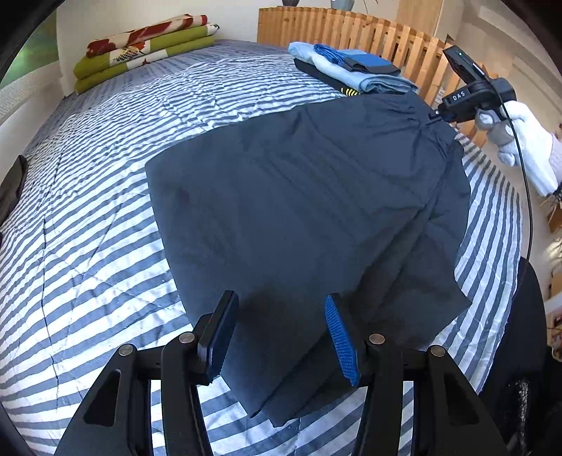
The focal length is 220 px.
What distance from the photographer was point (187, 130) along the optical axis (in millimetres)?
269

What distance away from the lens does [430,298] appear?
0.141 m

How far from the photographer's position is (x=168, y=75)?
0.468m

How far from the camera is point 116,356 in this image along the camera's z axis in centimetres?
5.5

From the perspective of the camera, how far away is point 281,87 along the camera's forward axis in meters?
0.376

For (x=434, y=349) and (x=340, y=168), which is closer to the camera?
(x=434, y=349)

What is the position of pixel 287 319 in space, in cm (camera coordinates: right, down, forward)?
(0.3, 5.2, 13.3)

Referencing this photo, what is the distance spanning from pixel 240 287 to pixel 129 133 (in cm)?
34.1

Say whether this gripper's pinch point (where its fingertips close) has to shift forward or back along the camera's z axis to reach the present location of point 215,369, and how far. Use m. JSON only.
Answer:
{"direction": "back", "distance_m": 0.063}

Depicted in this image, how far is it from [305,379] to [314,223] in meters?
0.115

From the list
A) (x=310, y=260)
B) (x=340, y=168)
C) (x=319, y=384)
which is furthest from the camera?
(x=340, y=168)

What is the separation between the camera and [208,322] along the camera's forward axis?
0.085 m

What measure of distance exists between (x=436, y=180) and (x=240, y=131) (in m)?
0.250

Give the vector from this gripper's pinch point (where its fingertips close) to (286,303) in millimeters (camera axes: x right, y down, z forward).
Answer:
(3, 8, 8)

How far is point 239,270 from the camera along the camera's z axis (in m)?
0.149

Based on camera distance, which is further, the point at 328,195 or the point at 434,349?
the point at 328,195

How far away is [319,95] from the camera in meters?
0.371

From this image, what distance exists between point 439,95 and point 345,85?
16.27 inches

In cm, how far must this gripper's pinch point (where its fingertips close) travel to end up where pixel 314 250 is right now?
4.4

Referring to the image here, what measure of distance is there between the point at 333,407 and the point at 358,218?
0.490 ft

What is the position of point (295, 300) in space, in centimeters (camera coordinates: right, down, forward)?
(0.8, 4.2, 13.9)

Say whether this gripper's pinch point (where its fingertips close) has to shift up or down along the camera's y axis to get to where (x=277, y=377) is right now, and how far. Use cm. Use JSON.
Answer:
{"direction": "down", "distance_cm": 5.1}

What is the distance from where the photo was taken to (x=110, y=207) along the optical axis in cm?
19.1

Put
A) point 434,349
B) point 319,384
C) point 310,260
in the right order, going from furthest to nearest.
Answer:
1. point 310,260
2. point 319,384
3. point 434,349

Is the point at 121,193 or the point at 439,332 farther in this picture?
the point at 121,193

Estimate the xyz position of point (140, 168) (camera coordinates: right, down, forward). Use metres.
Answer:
(-0.183, -0.090, 0.224)

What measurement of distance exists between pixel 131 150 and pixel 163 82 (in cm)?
35.4
